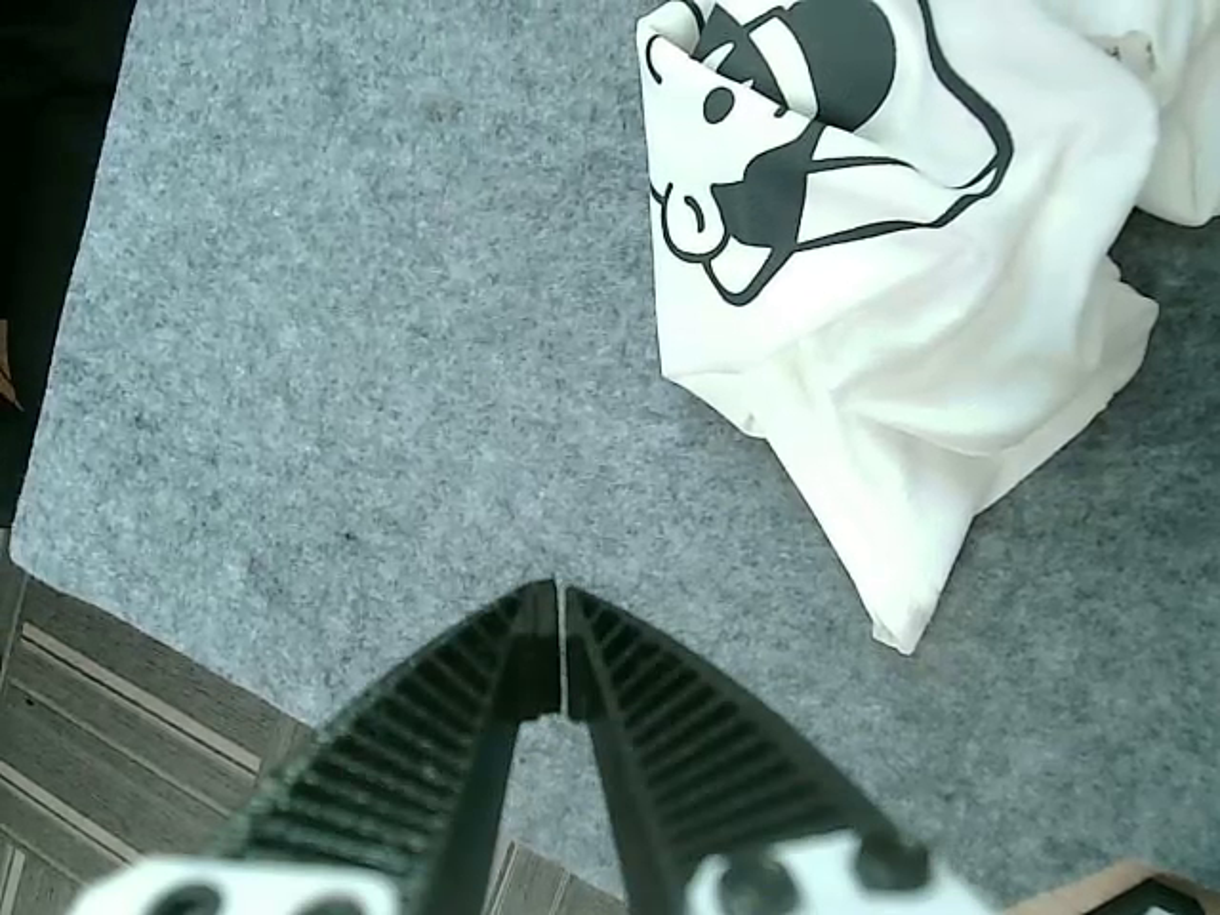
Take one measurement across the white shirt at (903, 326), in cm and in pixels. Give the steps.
Real size ≈ 13.2 cm
Opposite edges: (658, 326), (1152, 326)
Size in pixels = 1152 - 658 = 494 px
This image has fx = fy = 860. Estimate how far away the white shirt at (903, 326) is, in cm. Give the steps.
Depth = focal length * real size / size in pixels = 860 * 13.2 / 494 = 23.0 cm
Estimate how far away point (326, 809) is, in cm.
8.6
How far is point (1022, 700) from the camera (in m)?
0.255
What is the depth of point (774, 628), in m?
0.278
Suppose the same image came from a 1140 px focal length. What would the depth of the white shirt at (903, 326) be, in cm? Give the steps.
Depth = focal length * real size / size in pixels = 1140 * 13.2 / 494 = 30.5 cm
